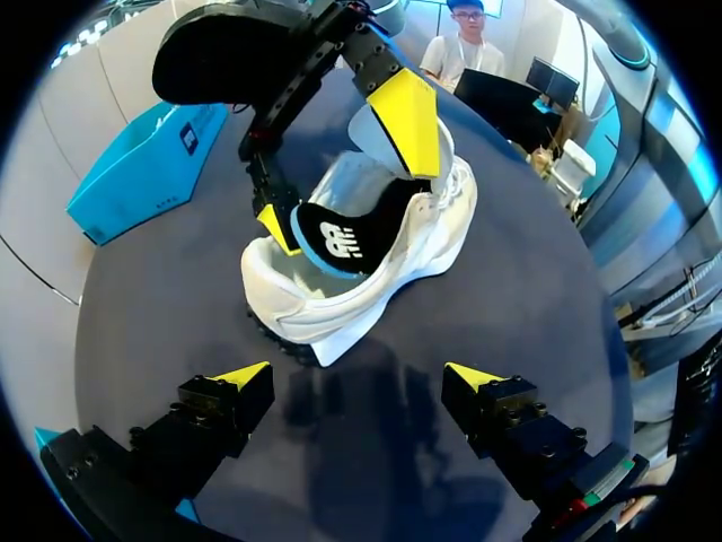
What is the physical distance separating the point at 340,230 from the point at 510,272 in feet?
0.72

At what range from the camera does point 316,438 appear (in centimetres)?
17.4

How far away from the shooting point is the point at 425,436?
173 millimetres

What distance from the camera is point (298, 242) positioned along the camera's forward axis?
0.405 feet

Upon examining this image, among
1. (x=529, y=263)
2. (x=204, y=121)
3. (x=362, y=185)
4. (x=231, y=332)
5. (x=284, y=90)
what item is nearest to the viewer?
(x=284, y=90)

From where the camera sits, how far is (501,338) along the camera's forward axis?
0.21 metres

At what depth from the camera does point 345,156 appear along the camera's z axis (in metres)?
0.16

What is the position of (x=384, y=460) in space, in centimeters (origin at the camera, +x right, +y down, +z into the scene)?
(2.2, 16.2, 16.4)

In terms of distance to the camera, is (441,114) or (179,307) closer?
(179,307)

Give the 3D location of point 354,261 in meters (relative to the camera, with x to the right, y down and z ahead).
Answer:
(-0.003, -0.009, 0.146)

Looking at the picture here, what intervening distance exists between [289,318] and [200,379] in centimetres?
7.0

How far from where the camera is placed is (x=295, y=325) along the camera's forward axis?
5.47 inches

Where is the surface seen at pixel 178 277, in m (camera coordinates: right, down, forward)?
(-0.236, 0.001, 0.248)

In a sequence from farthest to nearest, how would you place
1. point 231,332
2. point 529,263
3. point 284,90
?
point 529,263, point 231,332, point 284,90

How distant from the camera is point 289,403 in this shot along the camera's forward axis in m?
0.19

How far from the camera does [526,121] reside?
0.64 m

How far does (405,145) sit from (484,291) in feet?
0.68

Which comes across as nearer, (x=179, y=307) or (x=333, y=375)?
(x=333, y=375)

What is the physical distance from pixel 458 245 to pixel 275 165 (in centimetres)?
19.2

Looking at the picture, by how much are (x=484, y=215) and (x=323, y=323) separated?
265 millimetres

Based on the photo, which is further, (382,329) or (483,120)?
(483,120)

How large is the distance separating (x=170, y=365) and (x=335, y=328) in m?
0.21

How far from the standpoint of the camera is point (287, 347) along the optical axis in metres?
0.21
